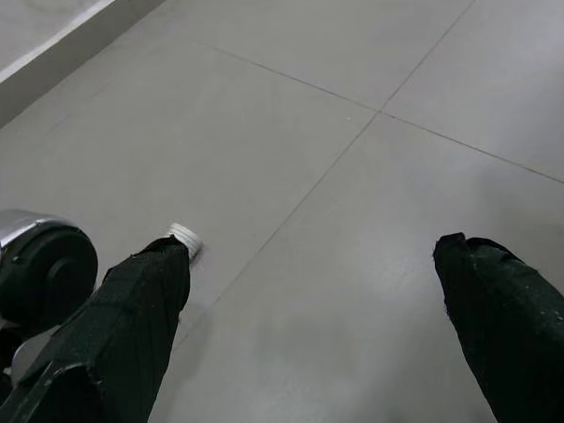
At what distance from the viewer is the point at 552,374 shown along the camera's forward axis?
6.3 cm

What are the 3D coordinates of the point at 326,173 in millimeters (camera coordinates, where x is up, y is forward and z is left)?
(59, 588, -70)

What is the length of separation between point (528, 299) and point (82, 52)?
1057mm

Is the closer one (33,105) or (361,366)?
(361,366)

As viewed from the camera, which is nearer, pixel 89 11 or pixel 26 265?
pixel 26 265

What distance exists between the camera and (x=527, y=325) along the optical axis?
6.7cm

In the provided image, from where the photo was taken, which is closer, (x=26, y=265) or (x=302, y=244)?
(x=26, y=265)

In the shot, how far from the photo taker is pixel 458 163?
54.6 cm

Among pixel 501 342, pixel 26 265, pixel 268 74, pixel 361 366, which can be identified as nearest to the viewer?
pixel 501 342

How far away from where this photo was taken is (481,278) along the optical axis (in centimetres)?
8.0

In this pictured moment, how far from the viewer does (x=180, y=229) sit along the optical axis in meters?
0.573

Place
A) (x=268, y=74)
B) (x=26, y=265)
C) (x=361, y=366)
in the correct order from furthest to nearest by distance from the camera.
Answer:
(x=268, y=74)
(x=361, y=366)
(x=26, y=265)

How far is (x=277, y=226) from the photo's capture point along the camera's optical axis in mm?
554

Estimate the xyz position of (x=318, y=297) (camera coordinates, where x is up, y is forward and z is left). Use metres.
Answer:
(-0.108, 0.480, -0.046)

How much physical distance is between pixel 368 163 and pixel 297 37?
0.386 meters

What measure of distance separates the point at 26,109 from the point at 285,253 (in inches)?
29.53

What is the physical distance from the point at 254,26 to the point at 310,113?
32.4cm

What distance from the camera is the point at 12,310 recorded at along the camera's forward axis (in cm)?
27.2

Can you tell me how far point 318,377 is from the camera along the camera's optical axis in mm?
431

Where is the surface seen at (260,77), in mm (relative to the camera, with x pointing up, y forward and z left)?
(270, 761, 43)

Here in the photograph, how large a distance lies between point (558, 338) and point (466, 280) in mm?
25

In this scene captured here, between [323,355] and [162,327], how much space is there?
1.291ft

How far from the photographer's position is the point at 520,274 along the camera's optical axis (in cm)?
7.6
